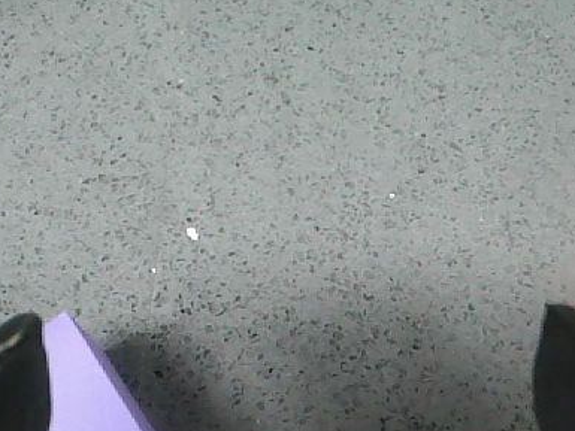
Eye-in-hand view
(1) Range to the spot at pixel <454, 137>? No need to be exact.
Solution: Somewhere near 12 in.
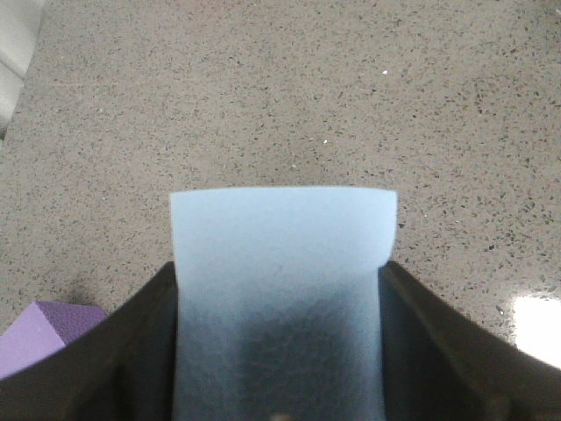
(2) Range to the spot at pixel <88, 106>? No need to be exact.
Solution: Somewhere near 14 in.
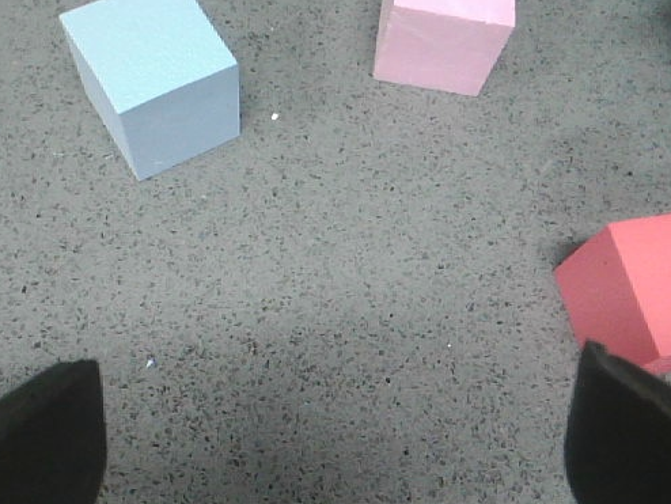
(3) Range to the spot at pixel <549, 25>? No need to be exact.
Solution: Somewhere near 16 in.
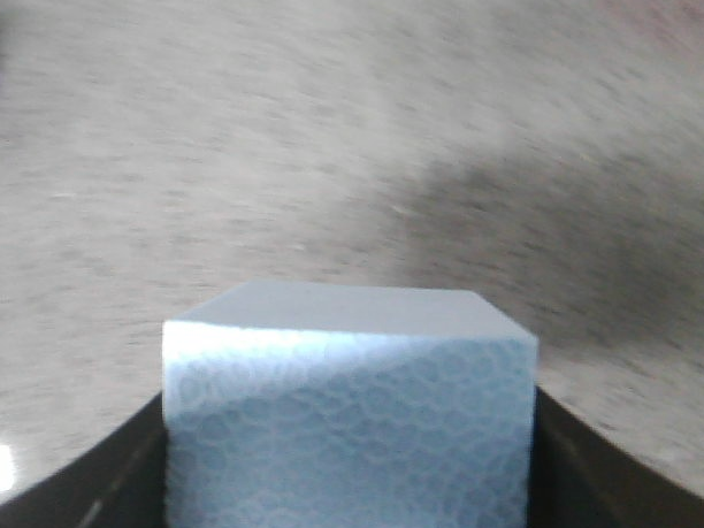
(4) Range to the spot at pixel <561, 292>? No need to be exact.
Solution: Somewhere near 8 in.
